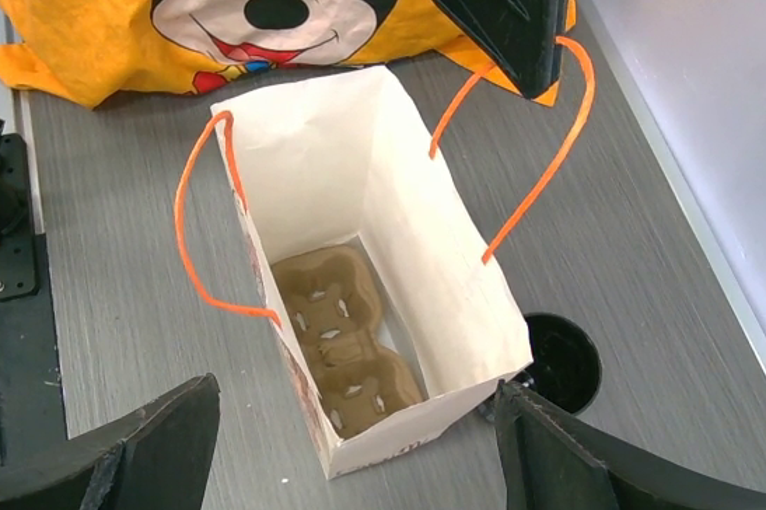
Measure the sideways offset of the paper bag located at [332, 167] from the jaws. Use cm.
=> I'd say 2.3 cm left.
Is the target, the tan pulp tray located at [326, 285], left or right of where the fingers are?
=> Left, I think.
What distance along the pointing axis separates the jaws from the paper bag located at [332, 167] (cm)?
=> I'd say 28.2 cm.
